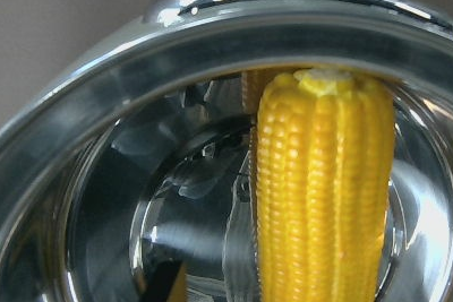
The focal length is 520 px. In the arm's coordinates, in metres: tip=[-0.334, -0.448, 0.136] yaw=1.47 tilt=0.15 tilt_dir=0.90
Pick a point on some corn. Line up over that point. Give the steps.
Corn: pixel (325, 134)
Spot straight below the gripper: (307, 222)
Error right in the picture ≈ 0.005 m
Error up in the picture ≈ 0.036 m
Picture right, in the arm's axes = (cos(yaw), sin(yaw)) = (cos(1.47), sin(1.47)) = (0.101, 0.995)
Picture up, in the arm's axes = (-sin(yaw), cos(yaw)) = (-0.995, 0.101)
Move = error right × picture right + error up × picture up = 0.005 × (0.101, 0.995) + 0.036 × (-0.995, 0.101) = (-0.035, 0.009) m
Target = tip + move = (-0.334, -0.448) + (-0.035, 0.009) = (-0.369, -0.439) m
Distance to move = √((-0.035)² + 0.009²) = 0.036 m
Lined up before moving (within 0.02 m)? 0.036 ≥ 0.02, so no
